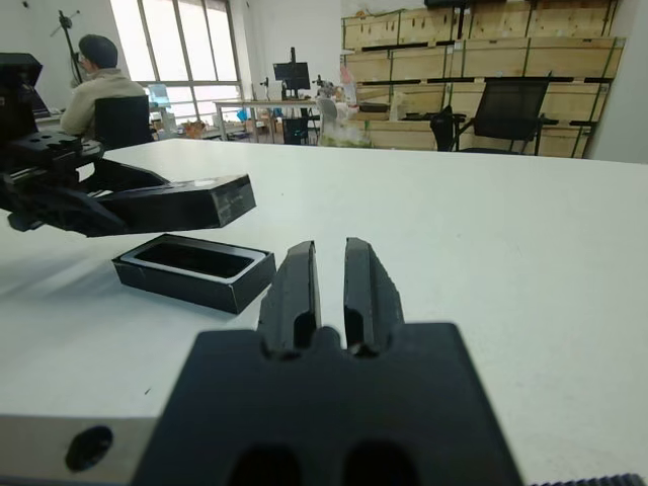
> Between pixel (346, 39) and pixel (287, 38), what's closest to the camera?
pixel (346, 39)
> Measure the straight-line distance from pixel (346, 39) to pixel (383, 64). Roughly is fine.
0.4 metres
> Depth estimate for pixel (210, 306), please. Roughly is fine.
0.2 metres
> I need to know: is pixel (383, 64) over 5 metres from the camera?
no
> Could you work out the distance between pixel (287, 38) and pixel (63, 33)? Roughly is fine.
2.3 metres
